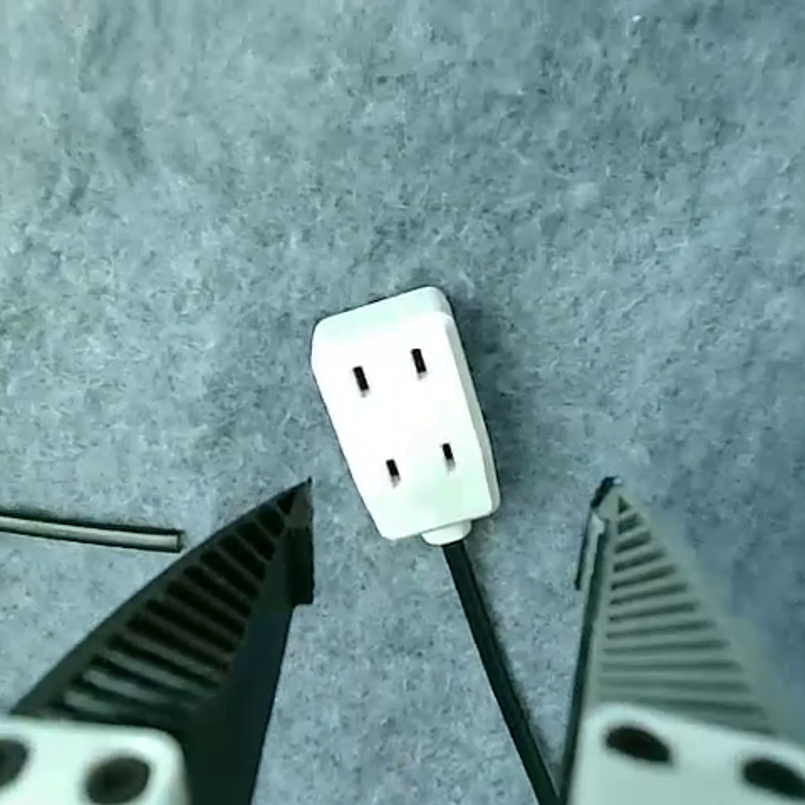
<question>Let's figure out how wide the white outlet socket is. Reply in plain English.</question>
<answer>The white outlet socket is roughly 1.1 inches across.</answer>
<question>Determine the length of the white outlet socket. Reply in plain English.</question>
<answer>At full length, the white outlet socket measures close to 2.2 inches.</answer>
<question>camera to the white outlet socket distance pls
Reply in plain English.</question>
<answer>Along the camera's viewing axis, the white outlet socket is 5.9 inches out.</answer>
